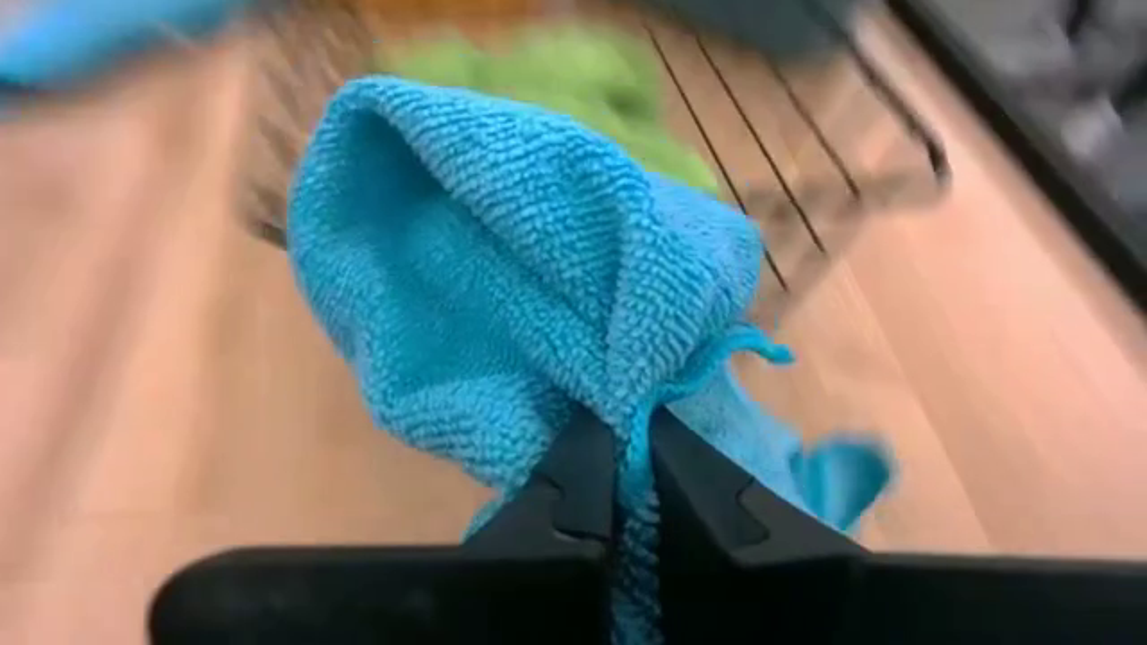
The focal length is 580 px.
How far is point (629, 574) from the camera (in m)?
0.088
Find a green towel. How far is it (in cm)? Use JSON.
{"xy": [579, 70], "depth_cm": 27.2}
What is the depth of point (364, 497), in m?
0.236
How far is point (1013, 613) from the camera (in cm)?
3.6
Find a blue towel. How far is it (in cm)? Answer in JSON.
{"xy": [527, 278], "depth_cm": 11.0}
